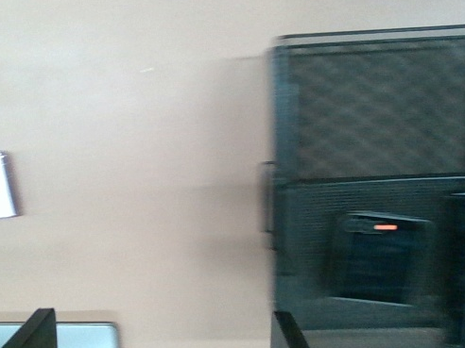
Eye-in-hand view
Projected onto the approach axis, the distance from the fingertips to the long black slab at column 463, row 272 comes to 6.1 in.
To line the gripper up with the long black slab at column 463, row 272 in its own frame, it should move 10.1 in right and 1.4 in down.
